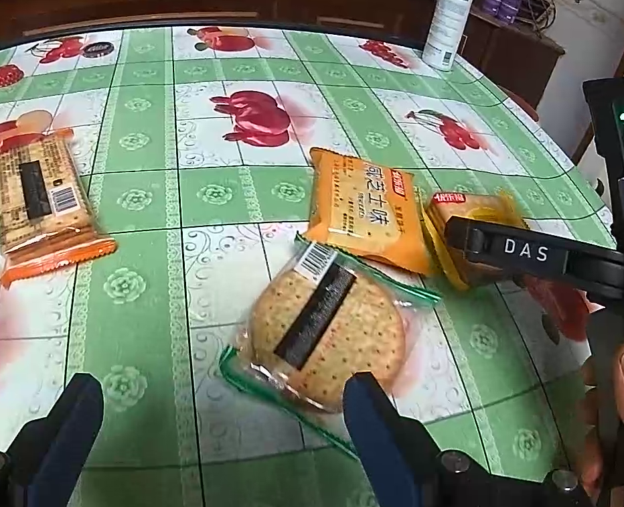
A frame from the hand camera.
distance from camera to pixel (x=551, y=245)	6.2 inches.
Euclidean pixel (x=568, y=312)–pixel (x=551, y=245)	5.8 inches.
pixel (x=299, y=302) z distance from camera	7.6 inches.
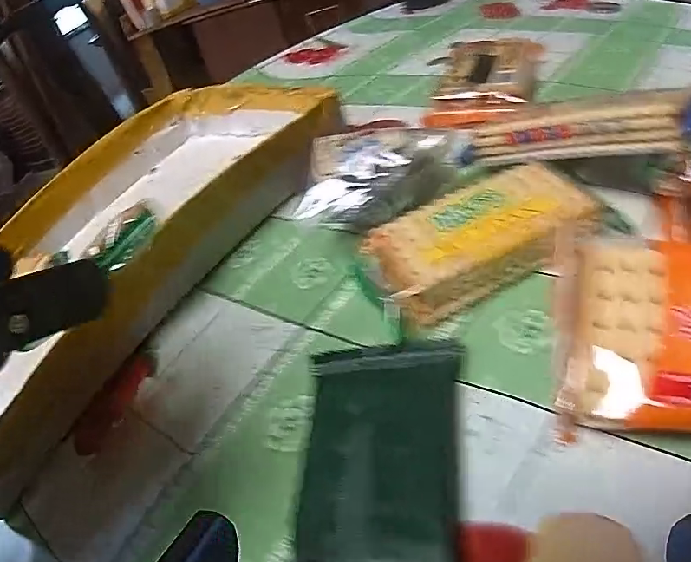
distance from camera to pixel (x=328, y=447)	6.2 inches.
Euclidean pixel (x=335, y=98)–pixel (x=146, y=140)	7.4 inches.
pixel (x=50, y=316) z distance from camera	5.4 inches.
